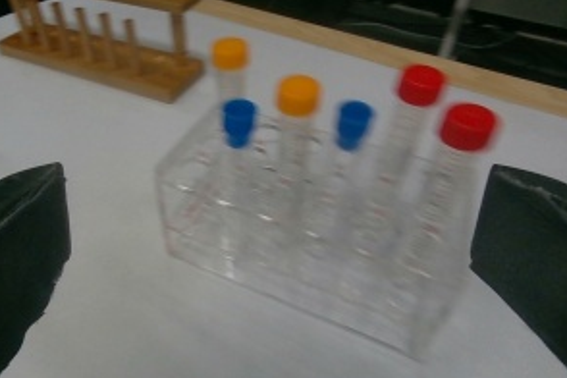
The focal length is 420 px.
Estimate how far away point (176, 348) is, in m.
0.223
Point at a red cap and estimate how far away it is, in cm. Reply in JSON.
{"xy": [467, 128], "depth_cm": 16.0}
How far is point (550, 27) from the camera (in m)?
1.745
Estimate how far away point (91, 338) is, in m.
0.227
